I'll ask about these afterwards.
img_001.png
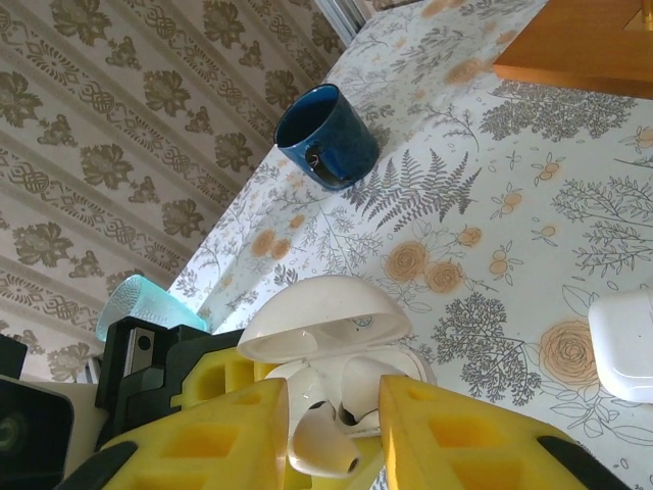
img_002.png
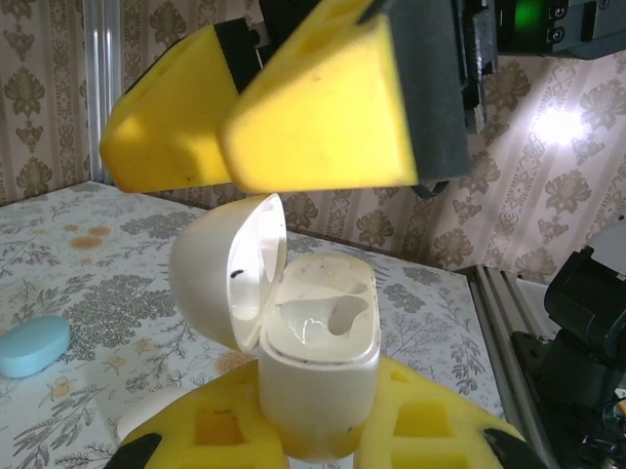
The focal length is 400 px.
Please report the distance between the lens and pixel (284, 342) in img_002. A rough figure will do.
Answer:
roughly 6 centimeters
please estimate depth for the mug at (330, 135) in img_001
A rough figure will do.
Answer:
roughly 40 centimeters
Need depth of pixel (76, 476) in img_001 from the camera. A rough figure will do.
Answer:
roughly 6 centimeters
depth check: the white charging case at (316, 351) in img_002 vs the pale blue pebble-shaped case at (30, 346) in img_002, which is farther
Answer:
the pale blue pebble-shaped case
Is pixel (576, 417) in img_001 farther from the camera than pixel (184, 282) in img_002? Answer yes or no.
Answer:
yes
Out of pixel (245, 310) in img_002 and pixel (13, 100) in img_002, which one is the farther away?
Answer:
pixel (13, 100) in img_002
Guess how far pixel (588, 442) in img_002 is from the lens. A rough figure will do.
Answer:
roughly 35 centimeters
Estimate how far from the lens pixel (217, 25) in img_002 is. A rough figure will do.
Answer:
roughly 14 centimeters
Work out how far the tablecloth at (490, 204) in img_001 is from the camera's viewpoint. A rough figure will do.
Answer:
roughly 33 centimeters
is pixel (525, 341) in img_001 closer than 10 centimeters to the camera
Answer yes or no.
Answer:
no
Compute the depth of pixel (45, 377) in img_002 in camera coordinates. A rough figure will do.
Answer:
roughly 32 centimeters
